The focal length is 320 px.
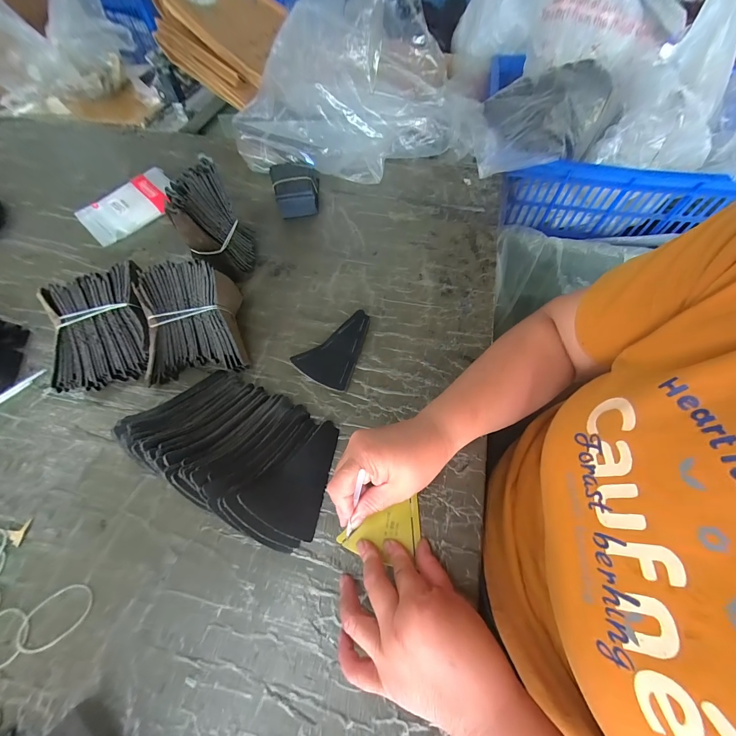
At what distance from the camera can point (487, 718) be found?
211mm

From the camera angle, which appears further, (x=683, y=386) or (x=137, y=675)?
(x=137, y=675)

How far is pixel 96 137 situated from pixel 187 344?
61.9cm

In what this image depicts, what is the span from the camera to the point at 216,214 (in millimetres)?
452

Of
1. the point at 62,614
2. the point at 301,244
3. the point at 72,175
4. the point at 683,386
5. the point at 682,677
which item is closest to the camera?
the point at 682,677

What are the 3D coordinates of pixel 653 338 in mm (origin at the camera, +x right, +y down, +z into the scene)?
(206, -22, 229)

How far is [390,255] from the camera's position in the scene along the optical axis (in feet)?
1.703

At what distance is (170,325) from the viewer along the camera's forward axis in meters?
0.406

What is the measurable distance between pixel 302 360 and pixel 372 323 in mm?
114

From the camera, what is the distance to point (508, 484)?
14.32 inches

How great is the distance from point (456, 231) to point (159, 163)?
2.040ft

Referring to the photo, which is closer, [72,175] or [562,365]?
[562,365]

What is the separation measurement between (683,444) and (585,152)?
0.657 m

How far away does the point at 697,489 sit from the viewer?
17.2 cm

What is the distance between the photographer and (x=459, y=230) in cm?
54.0

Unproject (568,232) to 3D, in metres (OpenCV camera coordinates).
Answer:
(0.454, -0.308, 0.719)

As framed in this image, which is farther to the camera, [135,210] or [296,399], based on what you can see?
[135,210]

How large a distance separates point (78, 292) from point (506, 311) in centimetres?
81.6

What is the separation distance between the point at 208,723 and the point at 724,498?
15.87 inches

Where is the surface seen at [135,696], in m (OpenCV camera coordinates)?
(-0.202, 0.286, 0.275)

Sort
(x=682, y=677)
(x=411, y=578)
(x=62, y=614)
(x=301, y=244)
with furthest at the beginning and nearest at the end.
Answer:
(x=301, y=244) → (x=62, y=614) → (x=411, y=578) → (x=682, y=677)

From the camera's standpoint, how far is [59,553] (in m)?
0.328

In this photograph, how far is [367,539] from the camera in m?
0.319
